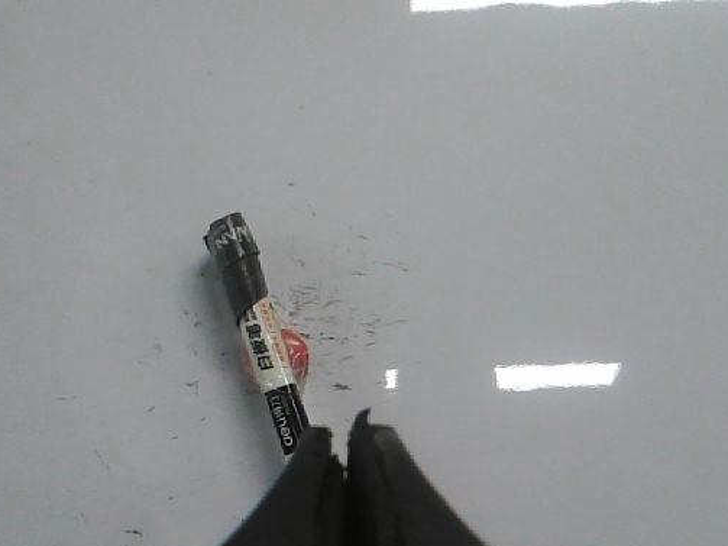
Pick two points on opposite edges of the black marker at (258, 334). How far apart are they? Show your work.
True span ≈ 1.7 cm
Endpoints: (244, 340), (280, 326)
Span in the image = √((280 − 244)² + (340 − 326)²) = 39 px
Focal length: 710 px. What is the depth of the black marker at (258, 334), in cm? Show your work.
Distance = focal length × true span / span in the image = 710 × 1.7 / 39 = 30.9 cm
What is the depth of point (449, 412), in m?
0.326
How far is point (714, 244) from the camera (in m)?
0.340
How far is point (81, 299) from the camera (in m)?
0.332
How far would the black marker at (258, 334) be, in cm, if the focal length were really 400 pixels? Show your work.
Distance = focal length × true span / span in the image = 400 × 1.7 / 39 = 17.4 cm
